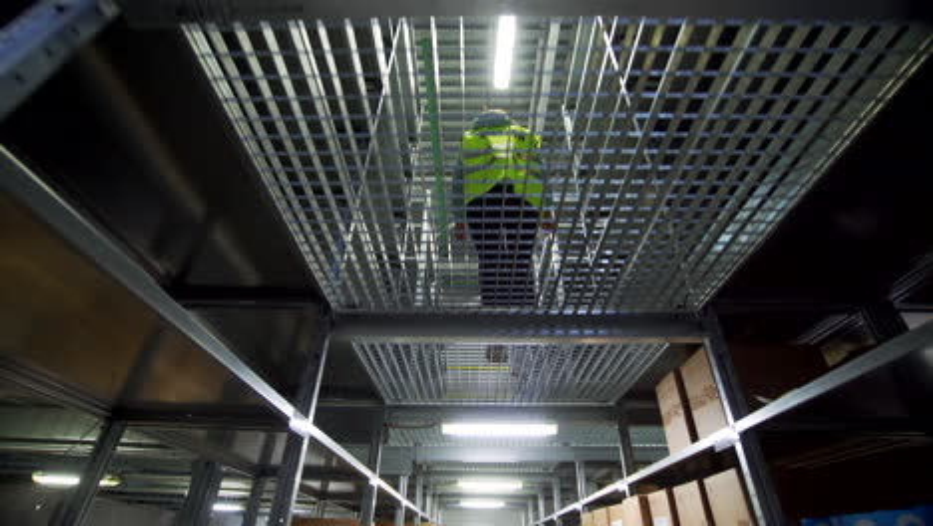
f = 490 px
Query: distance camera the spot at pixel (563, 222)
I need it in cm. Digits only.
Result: 209
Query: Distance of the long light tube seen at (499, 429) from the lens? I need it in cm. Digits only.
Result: 458
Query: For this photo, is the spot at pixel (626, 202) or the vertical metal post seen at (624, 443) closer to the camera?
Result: spot at pixel (626, 202)
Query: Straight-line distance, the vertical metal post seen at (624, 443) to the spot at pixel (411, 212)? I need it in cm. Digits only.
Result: 298
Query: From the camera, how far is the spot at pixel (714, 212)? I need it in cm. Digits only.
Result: 209
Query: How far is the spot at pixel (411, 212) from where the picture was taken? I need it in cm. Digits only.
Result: 211
